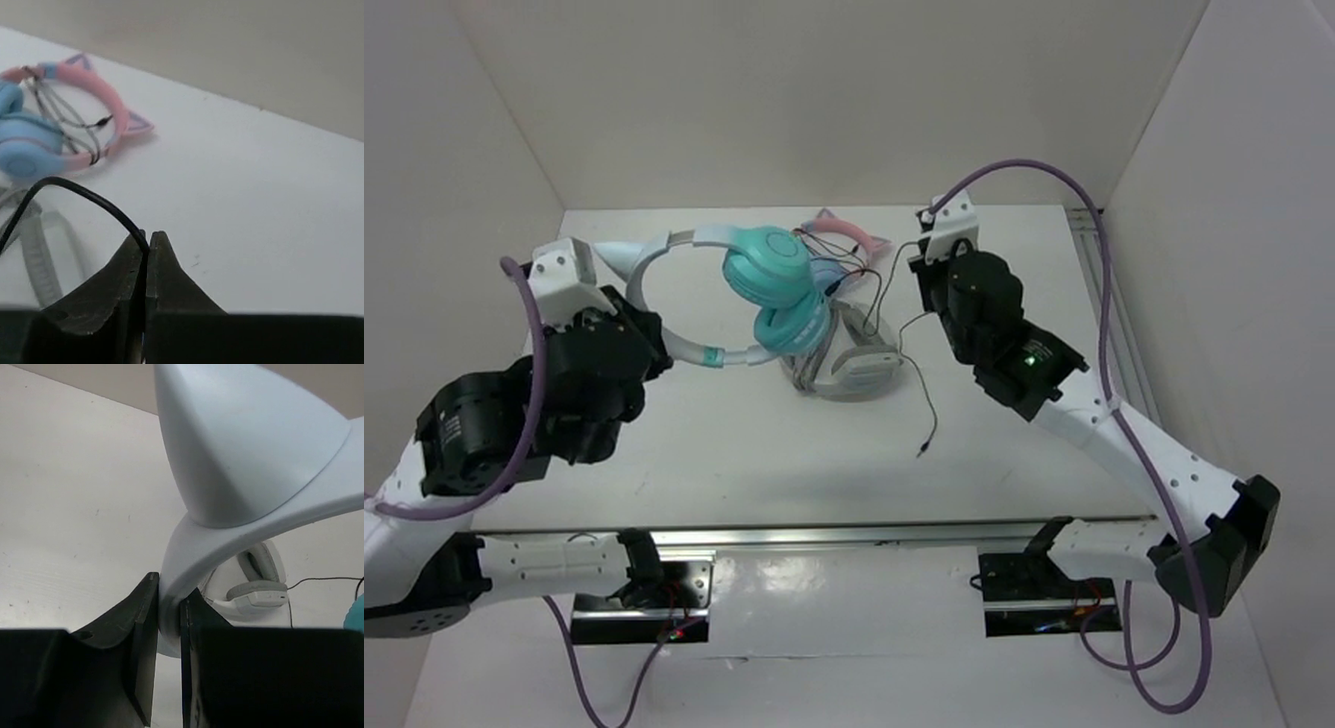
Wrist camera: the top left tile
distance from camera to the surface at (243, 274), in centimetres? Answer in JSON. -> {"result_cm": 51.7}
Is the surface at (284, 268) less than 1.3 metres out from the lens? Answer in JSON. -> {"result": true}
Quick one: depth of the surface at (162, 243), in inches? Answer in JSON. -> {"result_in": 5.0}
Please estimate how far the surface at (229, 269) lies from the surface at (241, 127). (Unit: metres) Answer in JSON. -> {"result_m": 0.235}
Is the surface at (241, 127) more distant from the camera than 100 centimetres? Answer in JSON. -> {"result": false}
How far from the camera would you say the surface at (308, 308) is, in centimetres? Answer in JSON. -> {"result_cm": 51.6}
